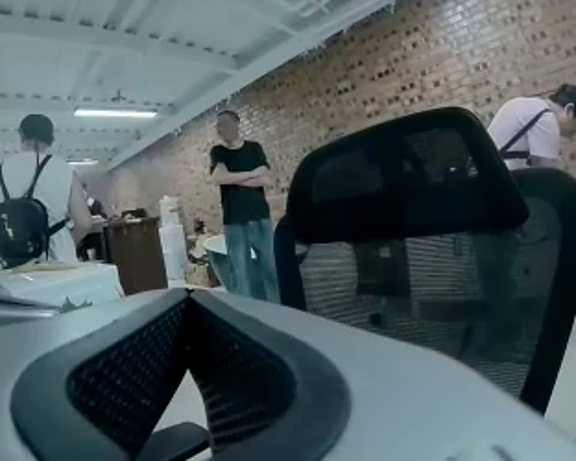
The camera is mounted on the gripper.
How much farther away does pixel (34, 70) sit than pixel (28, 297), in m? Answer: 1.35
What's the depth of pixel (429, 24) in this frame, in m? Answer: 1.86
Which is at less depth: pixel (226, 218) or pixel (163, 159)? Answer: pixel (226, 218)
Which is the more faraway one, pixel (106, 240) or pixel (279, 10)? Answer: pixel (279, 10)
